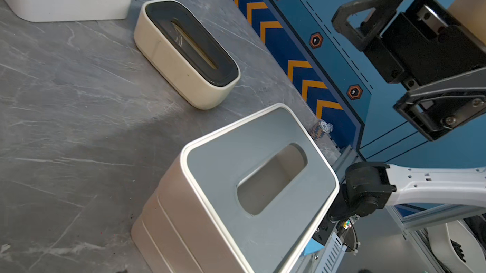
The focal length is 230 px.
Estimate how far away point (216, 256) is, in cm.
18.3
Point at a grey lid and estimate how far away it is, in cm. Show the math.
Pixel: (225, 159)
Edges: (233, 129), (301, 235)
Span in the image = sqrt((301 - 233)^2 + (235 - 129)^2) = 126 px
Actual span ≈ 11.0 cm
Distance from the camera = focal length * actual span / span in the image = 230 * 11.0 / 126 = 20.1 cm
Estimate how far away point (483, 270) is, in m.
0.797
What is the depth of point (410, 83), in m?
0.243
